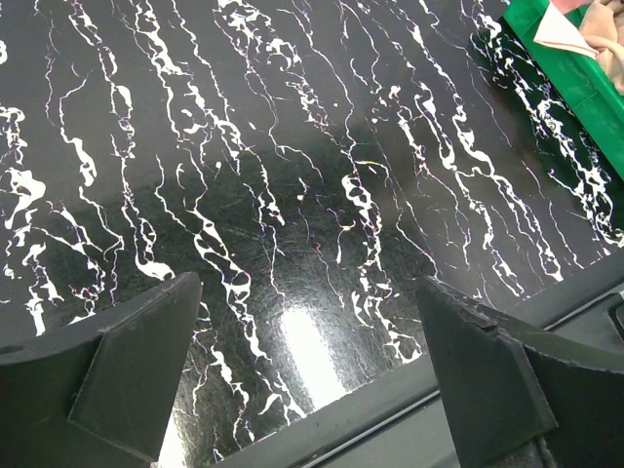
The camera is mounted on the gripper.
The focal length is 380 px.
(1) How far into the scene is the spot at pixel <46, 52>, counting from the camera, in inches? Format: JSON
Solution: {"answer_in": 15.2}
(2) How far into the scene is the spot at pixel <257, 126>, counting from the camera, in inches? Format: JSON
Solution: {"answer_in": 16.2}
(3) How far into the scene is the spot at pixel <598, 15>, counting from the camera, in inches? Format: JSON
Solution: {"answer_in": 18.3}
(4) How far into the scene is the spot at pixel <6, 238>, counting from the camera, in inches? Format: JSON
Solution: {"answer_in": 13.0}
